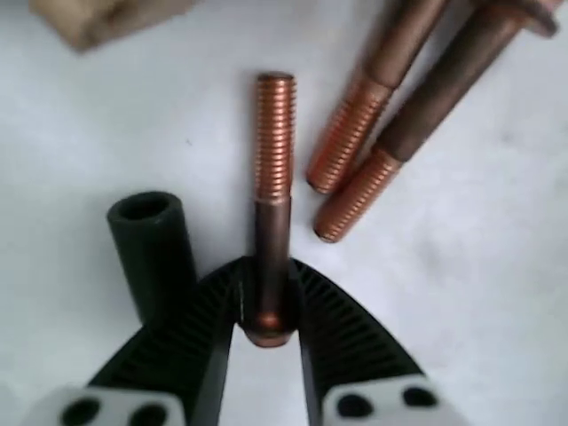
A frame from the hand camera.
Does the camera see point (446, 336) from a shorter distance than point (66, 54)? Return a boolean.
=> false
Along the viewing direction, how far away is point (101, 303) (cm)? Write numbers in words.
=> thirteen centimetres
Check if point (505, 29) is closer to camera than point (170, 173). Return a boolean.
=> true
